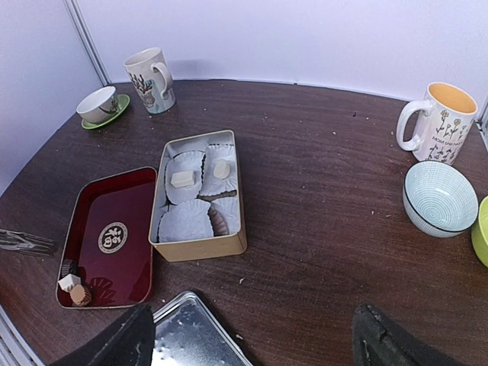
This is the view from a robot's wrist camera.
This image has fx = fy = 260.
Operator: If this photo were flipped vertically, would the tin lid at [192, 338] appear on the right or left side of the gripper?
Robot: Left.
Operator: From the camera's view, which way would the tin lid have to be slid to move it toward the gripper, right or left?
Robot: Right.
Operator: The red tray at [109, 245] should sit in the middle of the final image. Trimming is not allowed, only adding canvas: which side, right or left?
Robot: Left.
